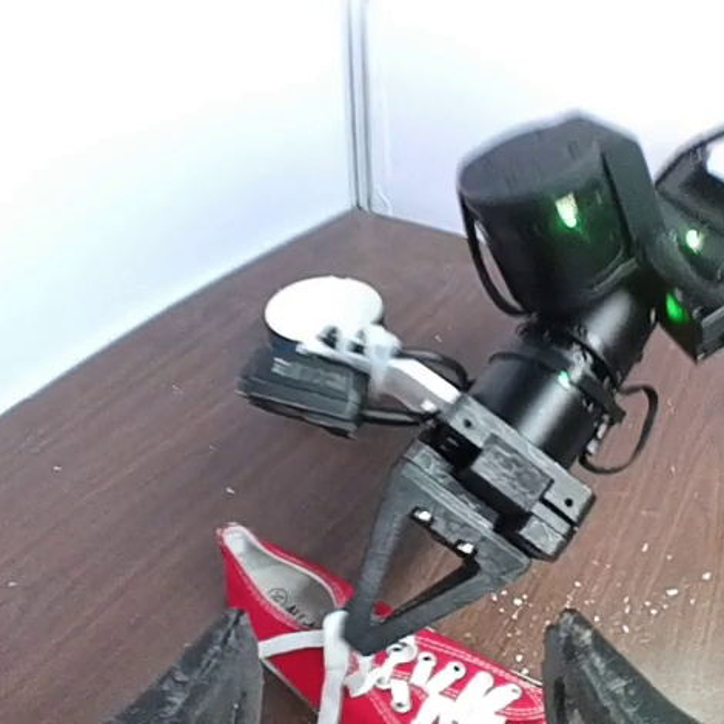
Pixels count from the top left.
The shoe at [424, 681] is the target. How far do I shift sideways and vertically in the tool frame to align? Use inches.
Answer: You'd move 0.5 inches to the right and 5.9 inches down.
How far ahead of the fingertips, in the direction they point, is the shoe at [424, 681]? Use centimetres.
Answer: Roughly 8.1 centimetres ahead of the tips.
